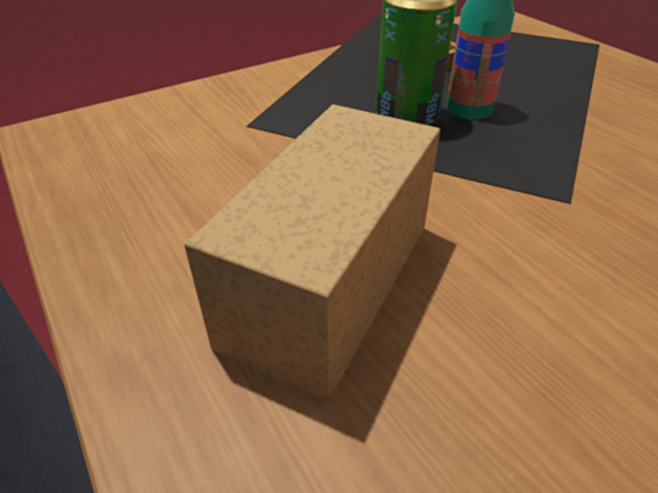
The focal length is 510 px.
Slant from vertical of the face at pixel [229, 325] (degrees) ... 0
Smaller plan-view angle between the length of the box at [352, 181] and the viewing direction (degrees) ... 27
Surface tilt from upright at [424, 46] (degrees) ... 0
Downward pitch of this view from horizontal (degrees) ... 42
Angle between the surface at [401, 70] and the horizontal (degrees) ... 90
